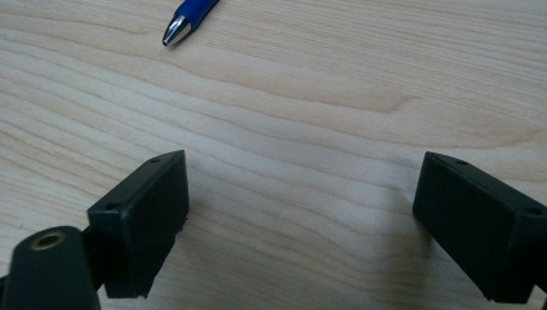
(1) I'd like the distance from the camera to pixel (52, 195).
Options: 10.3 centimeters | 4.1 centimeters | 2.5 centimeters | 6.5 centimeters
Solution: 10.3 centimeters
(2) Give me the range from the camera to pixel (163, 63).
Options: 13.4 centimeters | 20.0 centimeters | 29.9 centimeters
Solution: 13.4 centimeters
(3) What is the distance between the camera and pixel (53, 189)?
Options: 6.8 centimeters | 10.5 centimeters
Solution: 10.5 centimeters
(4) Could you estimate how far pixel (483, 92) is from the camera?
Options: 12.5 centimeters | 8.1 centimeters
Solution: 12.5 centimeters
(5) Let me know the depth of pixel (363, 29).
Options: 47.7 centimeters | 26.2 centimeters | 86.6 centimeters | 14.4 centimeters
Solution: 14.4 centimeters
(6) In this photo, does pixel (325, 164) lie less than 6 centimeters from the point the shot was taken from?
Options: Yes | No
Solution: No
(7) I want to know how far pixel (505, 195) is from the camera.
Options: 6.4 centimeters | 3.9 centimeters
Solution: 6.4 centimeters
